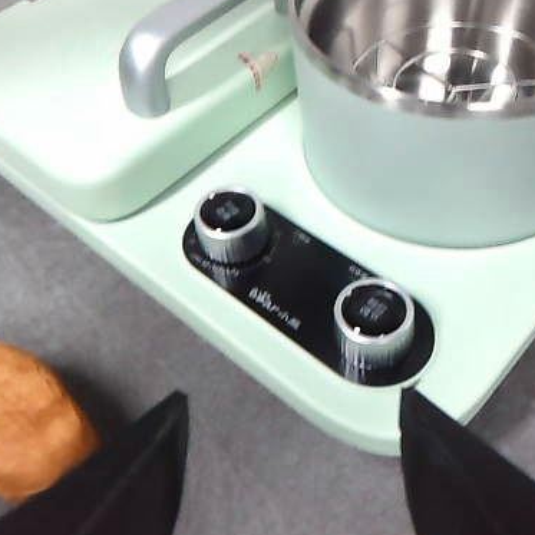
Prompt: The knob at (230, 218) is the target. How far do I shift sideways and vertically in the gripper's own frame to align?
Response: 2.9 cm to the left, then 2.1 cm down

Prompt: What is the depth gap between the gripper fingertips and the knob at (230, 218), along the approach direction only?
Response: ~18.3 cm

